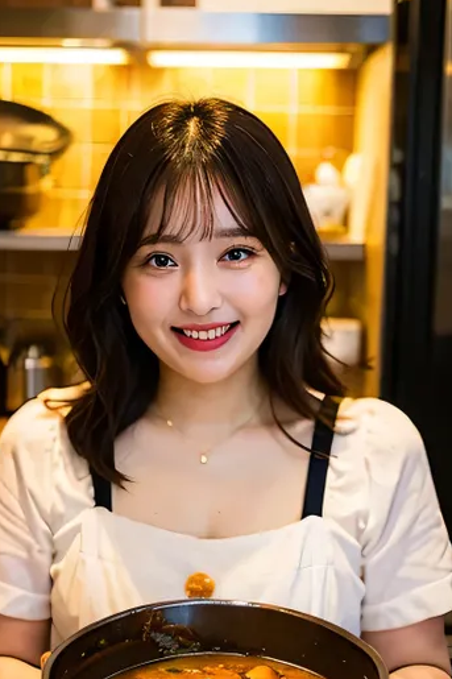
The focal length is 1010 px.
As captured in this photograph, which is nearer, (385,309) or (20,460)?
(20,460)

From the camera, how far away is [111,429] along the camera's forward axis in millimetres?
1321

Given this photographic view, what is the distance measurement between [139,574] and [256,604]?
0.40m

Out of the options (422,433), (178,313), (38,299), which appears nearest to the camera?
(178,313)

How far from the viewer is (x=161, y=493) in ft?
4.26

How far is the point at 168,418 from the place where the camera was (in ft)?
4.47

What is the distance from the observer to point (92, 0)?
2.13 metres

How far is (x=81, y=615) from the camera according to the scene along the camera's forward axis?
1214mm

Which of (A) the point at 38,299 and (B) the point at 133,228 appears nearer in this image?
(B) the point at 133,228

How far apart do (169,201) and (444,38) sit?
3.16ft

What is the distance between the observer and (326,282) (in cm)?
132

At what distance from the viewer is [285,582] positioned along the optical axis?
1.21 meters

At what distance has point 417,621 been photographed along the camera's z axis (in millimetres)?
1203

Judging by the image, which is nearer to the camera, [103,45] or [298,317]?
[298,317]

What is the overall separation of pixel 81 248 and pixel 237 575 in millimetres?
445

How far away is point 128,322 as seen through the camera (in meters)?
1.35

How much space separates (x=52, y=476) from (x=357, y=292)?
49.5 inches

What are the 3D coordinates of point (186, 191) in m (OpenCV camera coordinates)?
(-0.05, -0.17, 1.16)

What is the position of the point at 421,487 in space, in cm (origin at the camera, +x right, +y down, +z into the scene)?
(25, 19, 128)

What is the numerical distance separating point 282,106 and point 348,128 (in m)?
0.17

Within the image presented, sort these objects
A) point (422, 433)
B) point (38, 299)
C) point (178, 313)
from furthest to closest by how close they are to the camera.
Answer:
point (38, 299)
point (422, 433)
point (178, 313)

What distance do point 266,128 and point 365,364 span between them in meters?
1.04

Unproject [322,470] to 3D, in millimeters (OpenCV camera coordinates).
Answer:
(124, 168, 1289)
